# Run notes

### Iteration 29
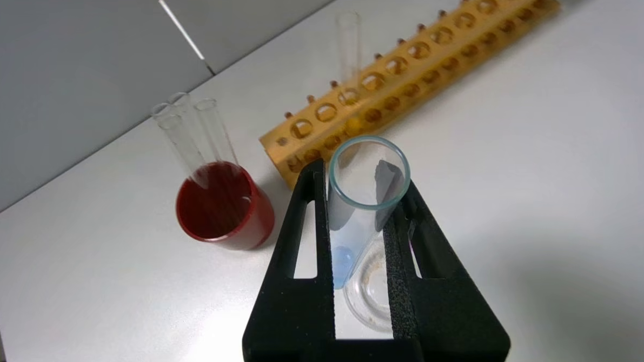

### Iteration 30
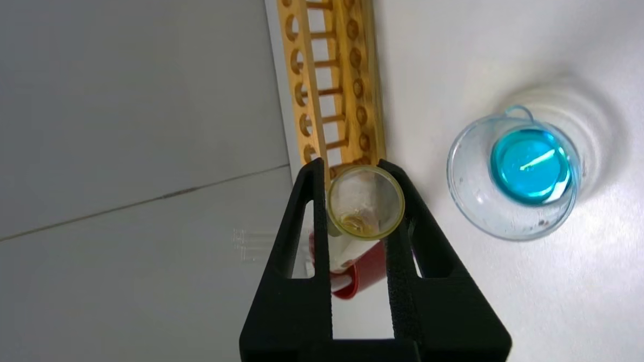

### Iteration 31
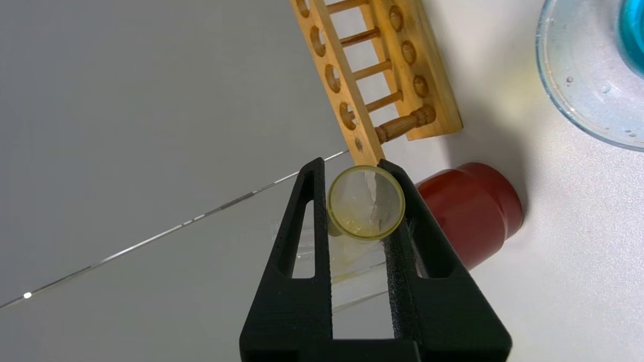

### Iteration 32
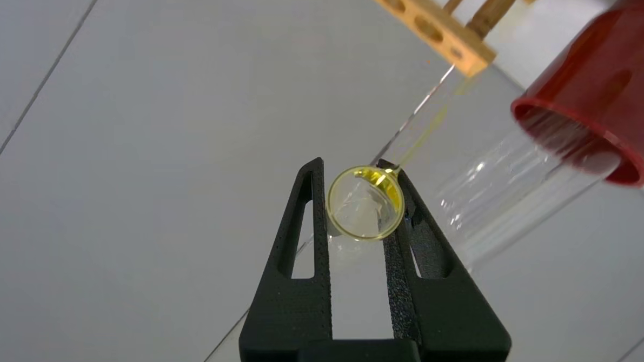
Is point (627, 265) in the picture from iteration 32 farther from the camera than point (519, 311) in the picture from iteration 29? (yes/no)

yes

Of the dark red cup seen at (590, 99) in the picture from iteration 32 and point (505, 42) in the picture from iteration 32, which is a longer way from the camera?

point (505, 42) in the picture from iteration 32

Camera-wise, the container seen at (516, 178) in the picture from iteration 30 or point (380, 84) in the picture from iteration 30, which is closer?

the container seen at (516, 178) in the picture from iteration 30

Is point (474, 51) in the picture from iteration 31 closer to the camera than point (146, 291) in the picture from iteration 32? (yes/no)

yes

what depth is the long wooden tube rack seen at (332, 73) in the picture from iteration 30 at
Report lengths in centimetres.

39.5 centimetres

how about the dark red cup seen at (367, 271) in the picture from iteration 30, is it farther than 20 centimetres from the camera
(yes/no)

yes

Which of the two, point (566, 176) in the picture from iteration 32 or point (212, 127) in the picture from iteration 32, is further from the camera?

point (212, 127) in the picture from iteration 32

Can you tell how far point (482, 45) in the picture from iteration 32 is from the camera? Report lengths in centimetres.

20.2 centimetres

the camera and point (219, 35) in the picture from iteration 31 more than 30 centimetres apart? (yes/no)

yes

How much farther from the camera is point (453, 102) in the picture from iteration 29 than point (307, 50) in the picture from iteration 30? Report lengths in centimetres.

12.1 centimetres

